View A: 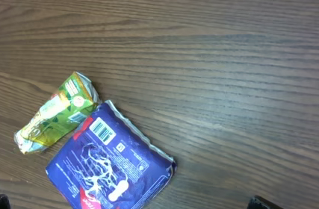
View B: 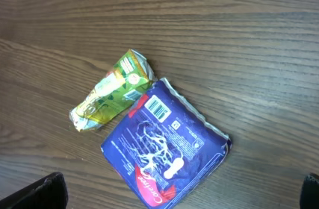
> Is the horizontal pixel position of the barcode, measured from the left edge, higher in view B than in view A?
yes
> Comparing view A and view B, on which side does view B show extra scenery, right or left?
left
